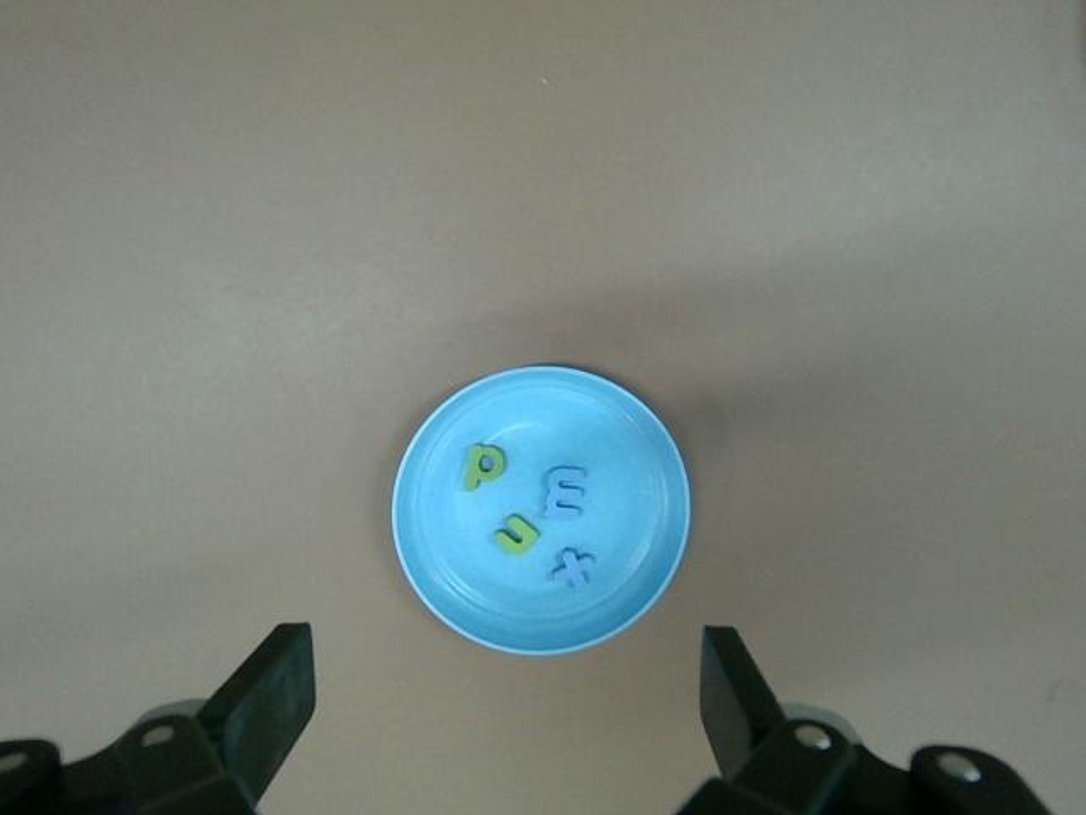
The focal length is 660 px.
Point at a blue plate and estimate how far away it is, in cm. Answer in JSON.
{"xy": [540, 496], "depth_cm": 46.2}
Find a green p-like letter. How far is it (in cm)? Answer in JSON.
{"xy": [484, 457], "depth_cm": 45.3}
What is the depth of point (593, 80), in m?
0.429
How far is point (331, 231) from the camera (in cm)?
43.1
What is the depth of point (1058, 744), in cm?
52.6
